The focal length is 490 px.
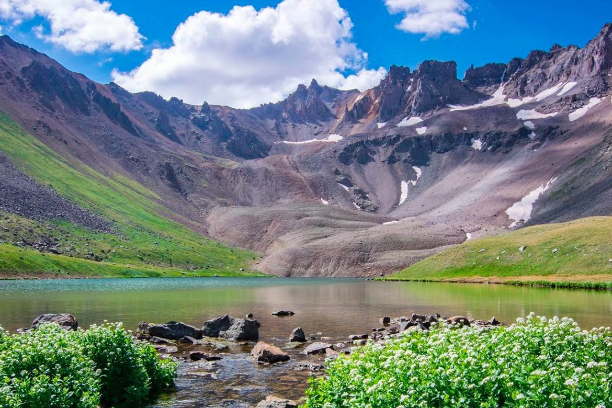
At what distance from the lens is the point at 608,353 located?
13.9 m

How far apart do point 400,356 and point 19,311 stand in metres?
56.2

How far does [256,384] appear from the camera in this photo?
24726 millimetres

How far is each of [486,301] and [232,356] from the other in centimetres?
5092

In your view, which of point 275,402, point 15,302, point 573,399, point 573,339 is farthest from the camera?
point 15,302

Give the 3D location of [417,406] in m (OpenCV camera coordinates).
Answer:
(2.26, 4.16, 9.45)

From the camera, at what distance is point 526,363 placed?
11.6m

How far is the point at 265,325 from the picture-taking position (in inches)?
1914

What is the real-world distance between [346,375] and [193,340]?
27.0 meters

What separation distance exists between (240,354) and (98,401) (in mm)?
15708

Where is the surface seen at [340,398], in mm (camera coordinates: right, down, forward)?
(968, 5465, 12948)

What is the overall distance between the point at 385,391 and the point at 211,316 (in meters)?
47.8

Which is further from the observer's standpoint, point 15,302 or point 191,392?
point 15,302

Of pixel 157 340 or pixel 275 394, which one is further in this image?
pixel 157 340

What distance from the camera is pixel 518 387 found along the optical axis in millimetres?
10131

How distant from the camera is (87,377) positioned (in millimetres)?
17328

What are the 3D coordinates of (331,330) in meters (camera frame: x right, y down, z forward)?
(2.47, 12.27, 44.85)

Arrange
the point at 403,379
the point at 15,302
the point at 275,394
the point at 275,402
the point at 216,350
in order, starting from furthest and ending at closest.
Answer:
the point at 15,302 → the point at 216,350 → the point at 275,394 → the point at 275,402 → the point at 403,379

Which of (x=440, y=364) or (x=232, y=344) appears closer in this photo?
(x=440, y=364)

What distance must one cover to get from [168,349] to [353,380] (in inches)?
975

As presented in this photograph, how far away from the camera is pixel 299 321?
52.3m

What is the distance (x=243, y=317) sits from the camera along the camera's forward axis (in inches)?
2189

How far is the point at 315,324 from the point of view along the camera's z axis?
4981cm
